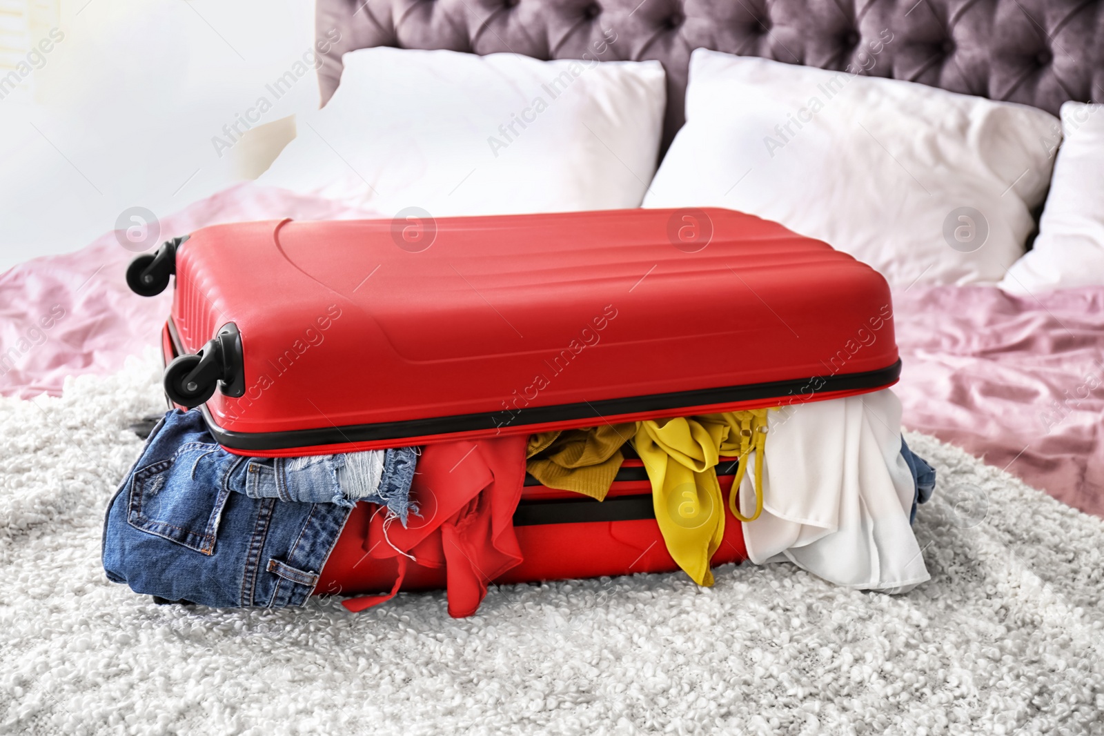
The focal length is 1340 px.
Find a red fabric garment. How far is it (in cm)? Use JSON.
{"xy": [456, 520], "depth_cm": 126.6}
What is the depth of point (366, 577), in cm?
128.0
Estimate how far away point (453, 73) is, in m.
2.174
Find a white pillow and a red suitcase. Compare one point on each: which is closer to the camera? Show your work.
White pillow: at (862, 165), depth ~ 198.2 cm
Red suitcase: at (509, 325), depth ~ 122.1 cm
Depths: 122.1 < 198.2
Answer: red suitcase
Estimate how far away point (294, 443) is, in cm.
118.3
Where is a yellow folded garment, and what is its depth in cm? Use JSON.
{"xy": [667, 474], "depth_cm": 131.0}
